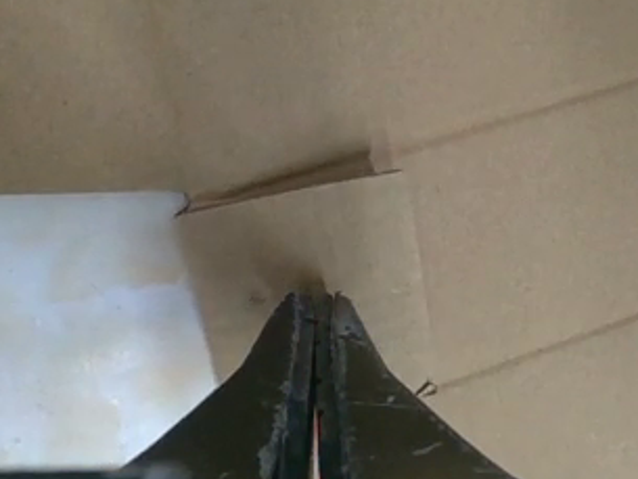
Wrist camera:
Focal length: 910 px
* **further back: the spot at (72, 65) or the spot at (120, 442):** spot at (120, 442)
* **nearest pick (the spot at (509, 287), the spot at (3, 348)):** spot at (3, 348)
* **the spot at (3, 348) → the spot at (72, 65) length (millimetres):** 47
* **lens-to-spot at (65, 279) distance (millimetres):** 142
* **est. distance the spot at (224, 93) to the spot at (509, 287) (millimetres):** 66
* **distance camera to the spot at (116, 295) (millimetres):** 146
